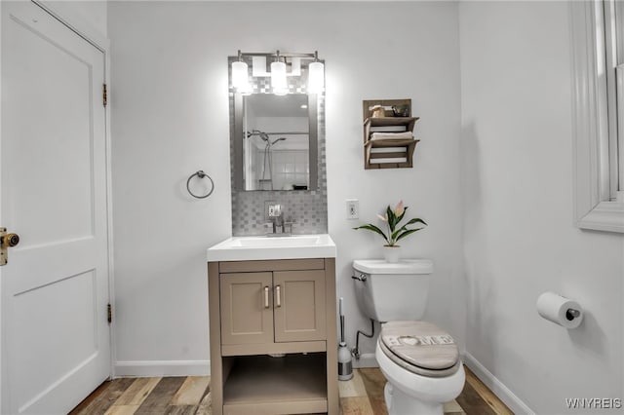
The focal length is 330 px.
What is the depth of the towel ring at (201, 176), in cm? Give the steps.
Edges: (200, 170), (200, 199)
Physical size ~ 18.5 cm
Apparent size = 199 - 170 = 29 px
Distance = focal length * physical size / apparent size = 330 * 18.5 / 29 = 210.5 cm
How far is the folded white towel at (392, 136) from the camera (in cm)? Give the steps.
Edges: (370, 136), (413, 135)
Physical size ~ 25.4 cm
Apparent size = sqrt((413 - 370)**2 + (136 - 135)**2) = 43 px
Distance = focal length * physical size / apparent size = 330 * 25.4 / 43 = 194.9 cm
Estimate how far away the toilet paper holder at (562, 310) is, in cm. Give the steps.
Edges: (536, 301), (582, 319)
Physical size ~ 18.1 cm
Apparent size = sqrt((582 - 536)**2 + (319 - 301)**2) = 49 px
Distance = focal length * physical size / apparent size = 330 * 18.1 / 49 = 121.9 cm
